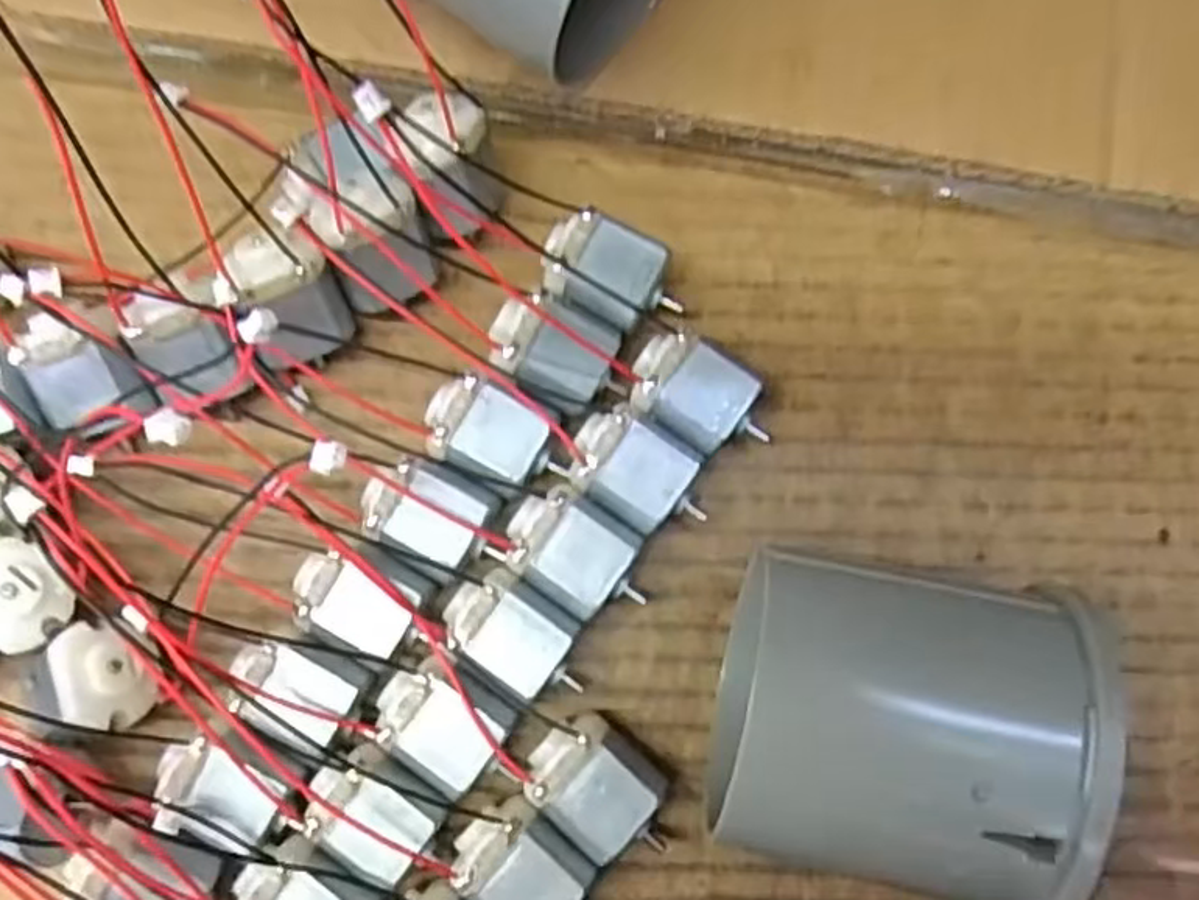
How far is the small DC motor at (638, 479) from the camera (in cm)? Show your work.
Edge pixels: (578, 431), (706, 519)
Actual size ≈ 3.0 cm
Size in the image = √((706 - 578)² + (519 - 431)²) = 155 px
Focal length ≈ 980 px
Distance = focal length × actual size / size in the image = 980 × 3.0 / 155 = 19.0 cm
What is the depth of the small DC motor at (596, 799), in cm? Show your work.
Edge pixels: (546, 734), (647, 836)
Actual size ≈ 2.6 cm
Size in the image = √((647 - 546)² + (836 - 734)²) = 144 px
Distance = focal length × actual size / size in the image = 980 × 2.6 / 144 = 17.7 cm
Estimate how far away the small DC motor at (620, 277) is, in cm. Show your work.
Edge pixels: (545, 241), (682, 312)
Actual size ≈ 3.1 cm
Size in the image = √((682 - 545)² + (312 - 241)²) = 154 px
Distance = focal length × actual size / size in the image = 980 × 3.1 / 154 = 19.7 cm
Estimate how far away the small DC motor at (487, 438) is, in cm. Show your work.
Edge pixels: (428, 404), (548, 456)
Actual size ≈ 2.5 cm
Size in the image = √((548 - 428)² + (456 - 404)²) = 131 px
Distance = focal length × actual size / size in the image = 980 × 2.5 / 131 = 18.7 cm
